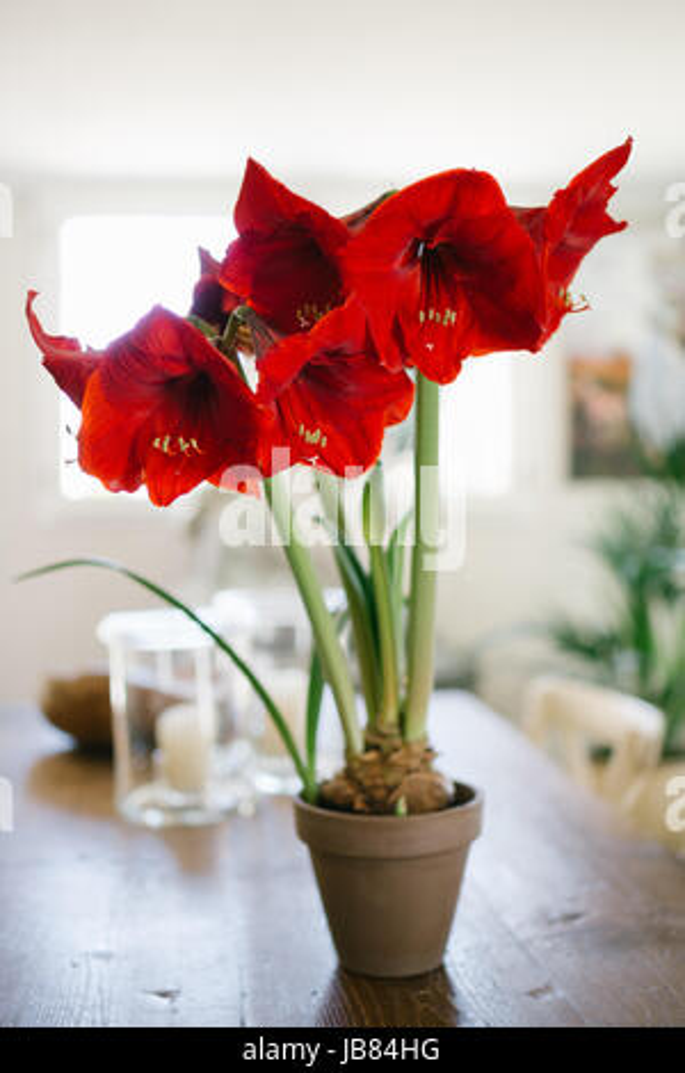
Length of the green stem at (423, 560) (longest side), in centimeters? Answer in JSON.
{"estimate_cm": 26}
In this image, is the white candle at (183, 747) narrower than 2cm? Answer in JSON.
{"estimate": false}
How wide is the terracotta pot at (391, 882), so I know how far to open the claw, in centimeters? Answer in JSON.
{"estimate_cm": 12}
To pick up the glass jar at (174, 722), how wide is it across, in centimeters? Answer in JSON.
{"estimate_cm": 13}
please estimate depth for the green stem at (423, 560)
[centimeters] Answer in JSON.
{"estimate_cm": 127}
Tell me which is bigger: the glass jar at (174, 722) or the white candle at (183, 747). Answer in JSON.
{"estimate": "glass jar"}
